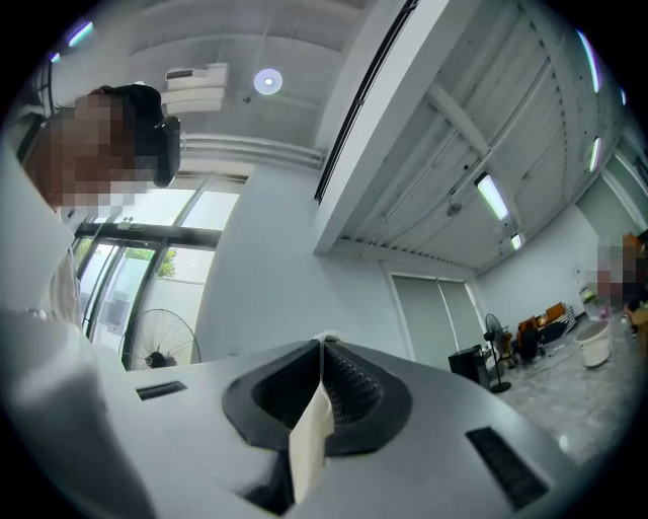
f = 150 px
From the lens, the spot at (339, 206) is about 1.37 m away.
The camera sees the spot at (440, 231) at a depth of 2.16 m.
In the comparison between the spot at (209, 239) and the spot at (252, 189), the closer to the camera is the spot at (209, 239).
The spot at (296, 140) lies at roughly 2.76 m from the camera.
